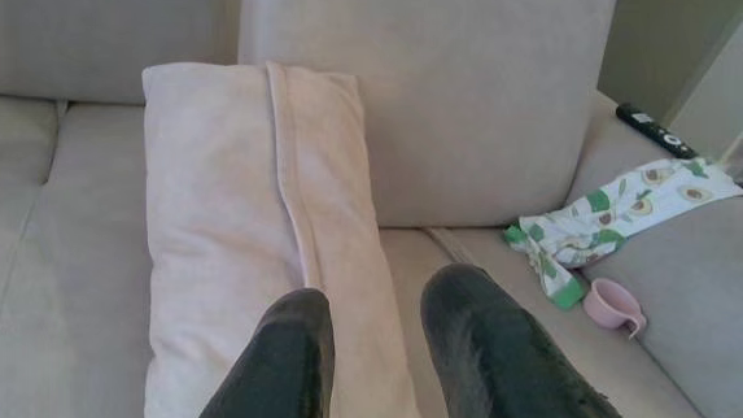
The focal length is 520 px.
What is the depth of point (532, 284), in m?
0.822
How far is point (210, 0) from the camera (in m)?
0.905
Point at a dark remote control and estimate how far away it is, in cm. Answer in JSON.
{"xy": [655, 129], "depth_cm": 92.5}
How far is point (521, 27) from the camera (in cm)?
78.9
